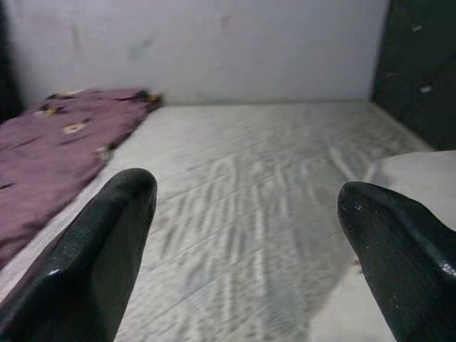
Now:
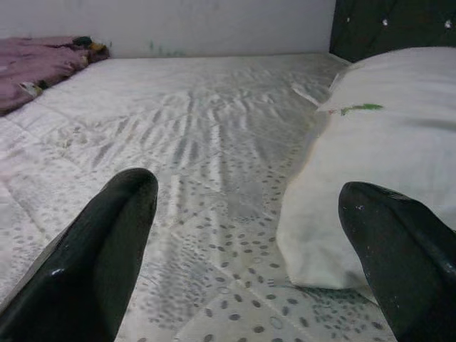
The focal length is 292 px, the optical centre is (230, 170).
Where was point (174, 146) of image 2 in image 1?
[225, 235]
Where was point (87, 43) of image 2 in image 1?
[146, 97]
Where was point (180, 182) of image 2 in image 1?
[230, 282]
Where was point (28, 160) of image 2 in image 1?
hidden
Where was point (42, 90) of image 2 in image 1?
[112, 151]
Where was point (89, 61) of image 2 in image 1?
[147, 111]
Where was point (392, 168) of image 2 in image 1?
out of view
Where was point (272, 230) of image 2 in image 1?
out of view
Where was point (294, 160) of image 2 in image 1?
[327, 261]
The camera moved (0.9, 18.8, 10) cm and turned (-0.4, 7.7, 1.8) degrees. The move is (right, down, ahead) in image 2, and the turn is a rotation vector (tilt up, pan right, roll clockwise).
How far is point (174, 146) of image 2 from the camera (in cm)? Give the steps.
Match in image 1: (225, 235)
Lens distortion: small
Without the rotation = (225, 235) rotated by (0.4, -7.7, -1.8) degrees = (188, 234)
Disparity in y = 234 − 146 = 88 px
Pixels from centre = 234 − 170 = 64 px
Depth = (focal length × move down − pixels from centre × move ahead) ÷ disparity = (292 × 18.8 − 64 × 10) ÷ 88 = (5489.6 − 640) ÷ 88 = 4849.6 ÷ 88 = 55.1 cm
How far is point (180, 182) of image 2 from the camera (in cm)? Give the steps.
Match in image 1: (230, 282)
Lens distortion: small
Without the rotation = (230, 282) rotated by (0.4, -7.7, -1.8) degrees = (194, 281)
Disparity in y = 281 − 182 = 99 px
Pixels from centre = 281 − 170 = 111 px
Depth = (focal length × move down − pixels from centre × move ahead) ÷ disparity = (292 × 18.8 − 111 × 10) ÷ 99 = (5489.6 − 1110) ÷ 99 = 4379.6 ÷ 99 = 44.2 cm
